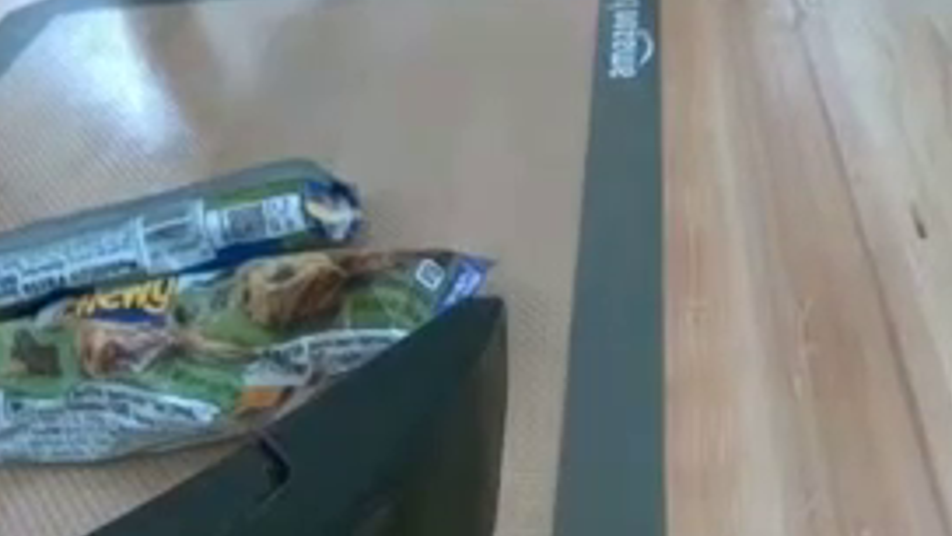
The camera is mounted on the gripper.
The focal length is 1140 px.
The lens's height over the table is 21cm.
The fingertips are 13cm off the table.
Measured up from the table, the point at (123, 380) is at 2cm.
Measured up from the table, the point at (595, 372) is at 0cm.
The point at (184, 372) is 2cm above the table.
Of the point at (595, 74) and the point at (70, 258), the point at (70, 258) is higher.
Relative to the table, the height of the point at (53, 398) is 2cm.
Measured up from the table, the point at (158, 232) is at 3cm.
